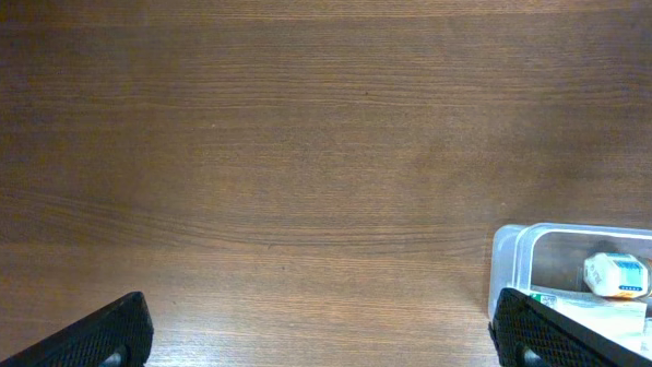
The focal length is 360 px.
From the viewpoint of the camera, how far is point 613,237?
38.2 centimetres

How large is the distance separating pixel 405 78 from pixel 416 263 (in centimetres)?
21.4

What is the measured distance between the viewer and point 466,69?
404 mm

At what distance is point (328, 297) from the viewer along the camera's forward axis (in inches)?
16.21

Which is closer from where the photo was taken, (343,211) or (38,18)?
(343,211)

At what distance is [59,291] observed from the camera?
1.463 ft

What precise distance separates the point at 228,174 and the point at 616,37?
0.465m

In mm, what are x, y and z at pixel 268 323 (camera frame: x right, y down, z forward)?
(-69, 166, 418)

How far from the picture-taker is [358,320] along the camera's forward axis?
1.337 ft

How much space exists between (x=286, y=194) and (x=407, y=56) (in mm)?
215

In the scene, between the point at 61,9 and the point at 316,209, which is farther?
the point at 61,9

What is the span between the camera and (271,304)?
41.8cm

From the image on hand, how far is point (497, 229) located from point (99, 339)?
1.315ft

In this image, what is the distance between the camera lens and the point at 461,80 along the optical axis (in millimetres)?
404

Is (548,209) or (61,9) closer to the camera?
(548,209)

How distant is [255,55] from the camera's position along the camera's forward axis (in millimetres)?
430

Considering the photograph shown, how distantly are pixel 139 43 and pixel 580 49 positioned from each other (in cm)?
52.4

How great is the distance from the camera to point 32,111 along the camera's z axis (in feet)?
1.505

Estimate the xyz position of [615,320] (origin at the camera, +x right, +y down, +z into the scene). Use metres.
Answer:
(0.286, 0.135, 0.346)

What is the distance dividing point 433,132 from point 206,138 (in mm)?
269

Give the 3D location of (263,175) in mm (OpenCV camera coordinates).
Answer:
(-74, -10, 424)
